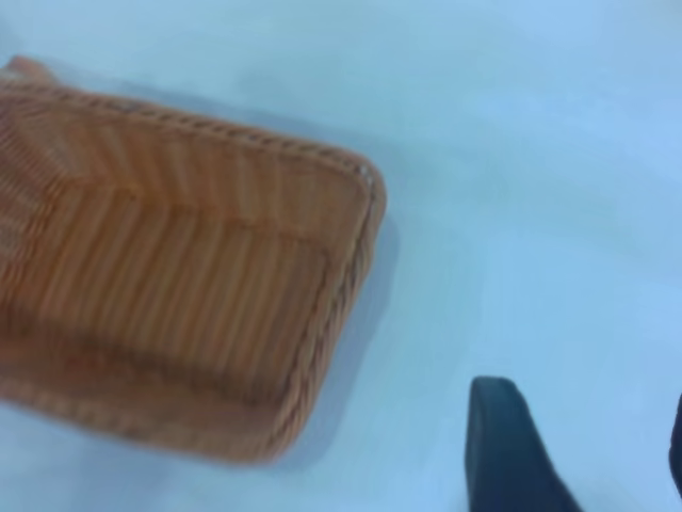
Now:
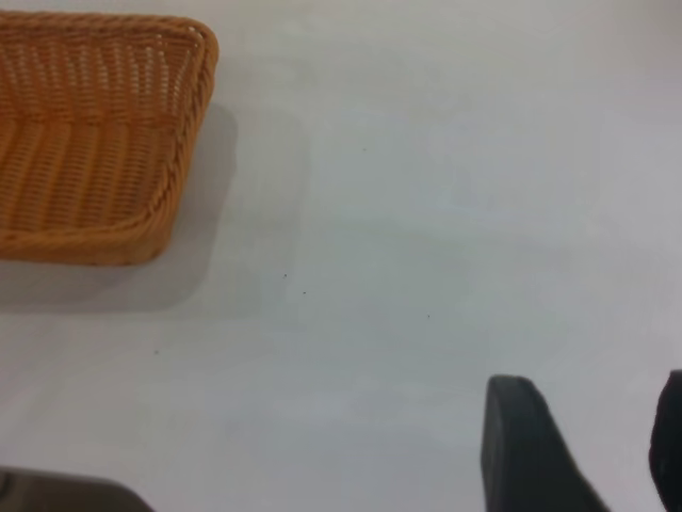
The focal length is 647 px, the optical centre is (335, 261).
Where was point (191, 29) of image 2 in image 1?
[360, 169]
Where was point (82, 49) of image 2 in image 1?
[239, 161]
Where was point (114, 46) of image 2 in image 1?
[272, 166]
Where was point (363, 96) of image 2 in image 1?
[565, 228]
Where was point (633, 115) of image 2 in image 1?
out of view
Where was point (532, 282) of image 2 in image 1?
out of view
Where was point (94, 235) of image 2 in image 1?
[207, 449]
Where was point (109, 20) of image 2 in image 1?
[269, 141]
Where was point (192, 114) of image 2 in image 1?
[341, 291]
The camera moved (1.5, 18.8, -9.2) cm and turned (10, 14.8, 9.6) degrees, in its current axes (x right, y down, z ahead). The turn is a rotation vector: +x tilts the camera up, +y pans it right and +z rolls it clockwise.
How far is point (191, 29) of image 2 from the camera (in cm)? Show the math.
Match in image 1: (360, 169)
Lens distortion: small
With the camera's turn undone = (360, 169) rotated by (-10, -14.8, -9.6) degrees = (185, 293)
Shift in y = 293 - 29 = 264 px
Pixels from centre = 293 - 261 = 32 px
Depth = (focal length × move down - pixels from centre × move ahead) / shift = (647 × 18.8 - 32 × (-9.2)) / 264 = (12163.6 - (-294.4)) / 264 = 12458 / 264 = 47.2 cm
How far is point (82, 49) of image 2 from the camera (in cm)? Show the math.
Match in image 1: (239, 161)
Lens distortion: small
With the camera's turn undone = (239, 161) rotated by (-10, -14.8, -9.6) degrees = (52, 305)
Shift in y = 305 - 49 = 256 px
Pixels from centre = 305 - 261 = 44 px
Depth = (focal length × move down - pixels from centre × move ahead) / shift = (647 × 18.8 - 44 × (-9.2)) / 256 = (12163.6 - (-404.8)) / 256 = 12568.4 / 256 = 49.1 cm
